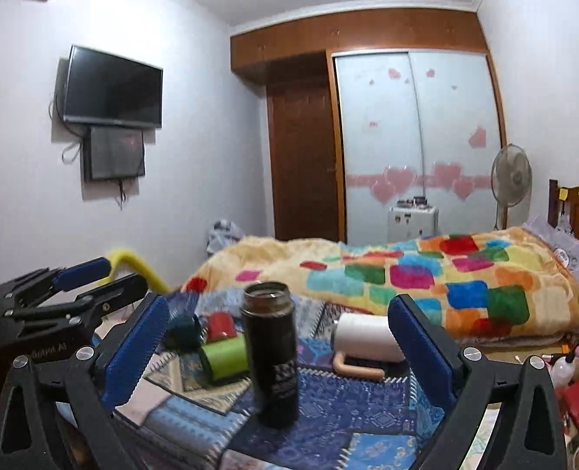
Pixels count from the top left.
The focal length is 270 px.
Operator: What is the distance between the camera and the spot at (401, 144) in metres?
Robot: It's roughly 2.02 meters from the lens.
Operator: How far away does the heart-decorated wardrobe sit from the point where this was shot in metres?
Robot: About 1.98 meters from the camera.
